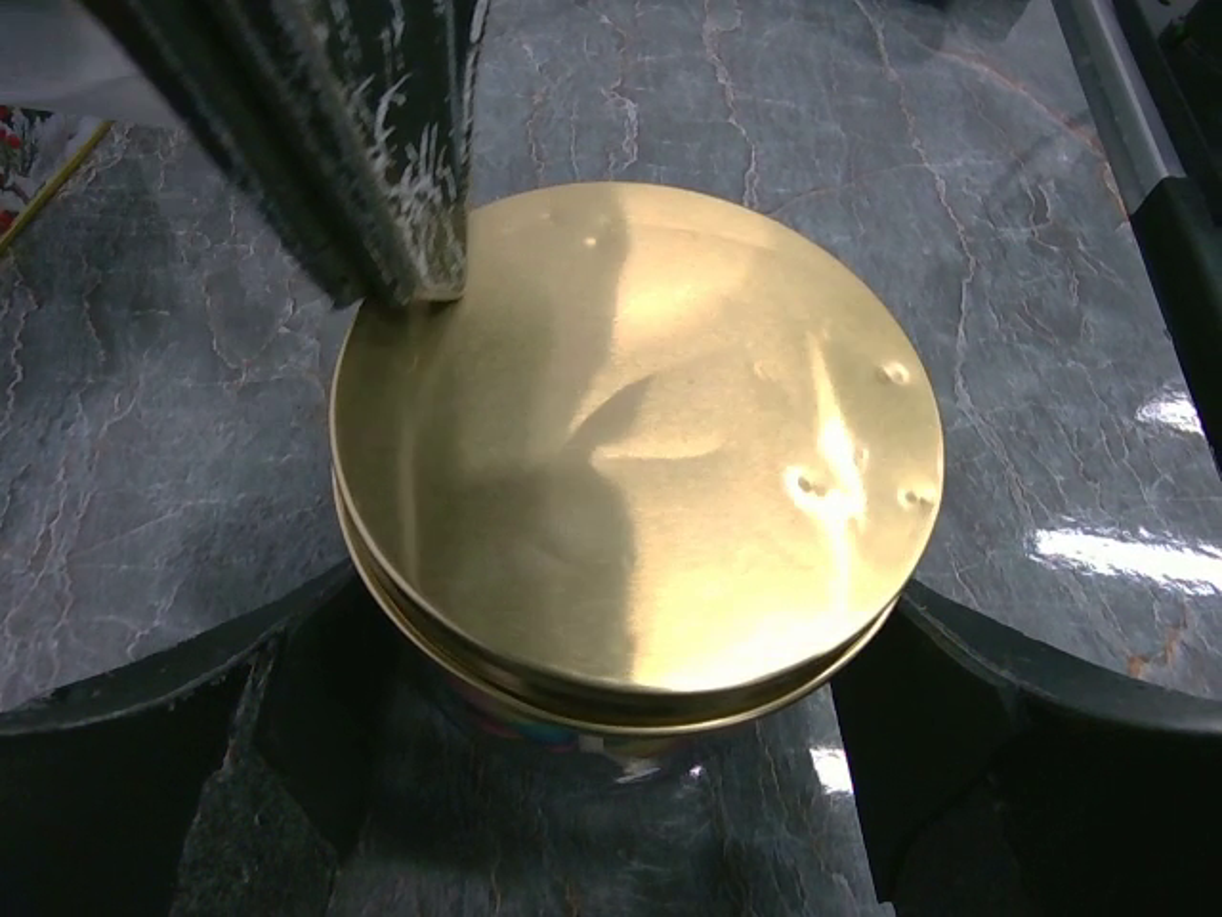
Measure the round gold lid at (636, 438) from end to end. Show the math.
Physical span: about 7.8 cm
Opposite edges: (333, 438), (940, 438)
Span in the image = 940 - 333 = 607 px
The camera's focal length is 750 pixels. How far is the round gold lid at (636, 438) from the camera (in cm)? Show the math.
Depth = focal length * physical span / span in the image = 750 * 7.8 / 607 = 9.6 cm
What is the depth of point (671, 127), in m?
0.248
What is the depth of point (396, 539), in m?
0.085
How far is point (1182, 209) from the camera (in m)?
0.268
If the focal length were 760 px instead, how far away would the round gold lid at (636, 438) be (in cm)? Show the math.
Depth = focal length * physical span / span in the image = 760 * 7.8 / 607 = 9.8 cm
